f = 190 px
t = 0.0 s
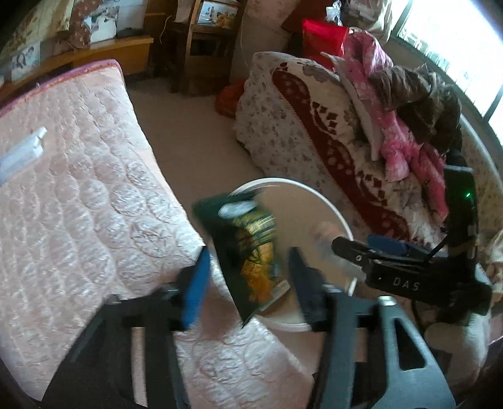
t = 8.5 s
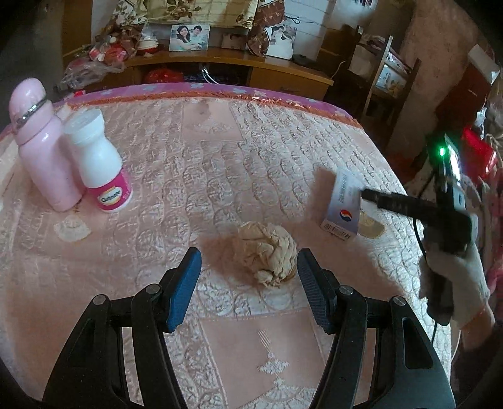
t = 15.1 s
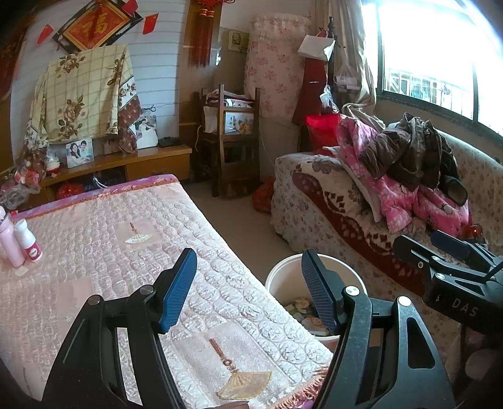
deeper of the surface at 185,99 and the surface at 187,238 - The surface at 185,99.
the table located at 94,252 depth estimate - 13.1 inches.
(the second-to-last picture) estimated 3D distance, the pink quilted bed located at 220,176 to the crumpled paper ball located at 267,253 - 5.0 inches.
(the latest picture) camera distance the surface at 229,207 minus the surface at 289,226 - 17.8 inches.
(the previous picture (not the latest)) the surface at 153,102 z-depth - 13.1 inches.
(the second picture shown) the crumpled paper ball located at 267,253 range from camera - 5.9 inches.
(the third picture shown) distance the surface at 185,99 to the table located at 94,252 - 63.8 inches.
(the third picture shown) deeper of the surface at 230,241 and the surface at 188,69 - The surface at 188,69.
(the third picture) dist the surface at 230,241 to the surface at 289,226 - 14.2 inches.
